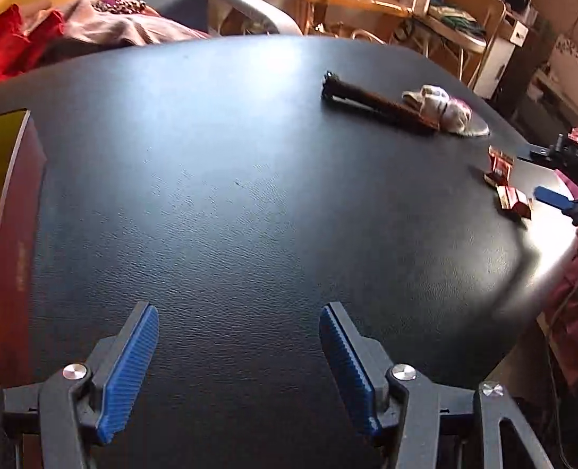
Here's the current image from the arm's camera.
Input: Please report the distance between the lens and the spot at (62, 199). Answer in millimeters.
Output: Approximately 210 millimeters
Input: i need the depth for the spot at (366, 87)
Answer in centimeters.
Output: Approximately 42.7 centimeters
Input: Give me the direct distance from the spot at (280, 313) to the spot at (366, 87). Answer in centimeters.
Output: Approximately 36.3 centimeters
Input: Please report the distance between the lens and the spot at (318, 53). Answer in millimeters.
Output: Approximately 474 millimeters
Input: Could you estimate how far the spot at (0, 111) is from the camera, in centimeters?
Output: Approximately 25.9 centimeters
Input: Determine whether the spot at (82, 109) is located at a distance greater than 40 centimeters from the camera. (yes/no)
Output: No
